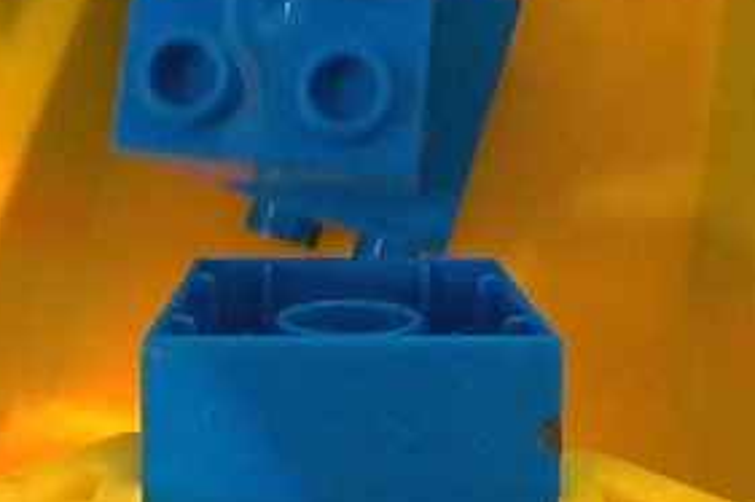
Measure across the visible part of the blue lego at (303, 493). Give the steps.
True size ≈ 3.0 cm
Opposite edges: (143, 493), (560, 493)
Size in the image = 560 - 143 = 417 px
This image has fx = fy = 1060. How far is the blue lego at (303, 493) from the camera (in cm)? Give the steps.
Depth = focal length × true size / size in the image = 1060 × 3.0 / 417 = 7.6 cm
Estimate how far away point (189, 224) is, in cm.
17.5
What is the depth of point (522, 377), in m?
0.076
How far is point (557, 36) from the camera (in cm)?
17.9
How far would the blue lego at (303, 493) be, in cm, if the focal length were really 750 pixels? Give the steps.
Depth = focal length × true size / size in the image = 750 × 3.0 / 417 = 5.4 cm
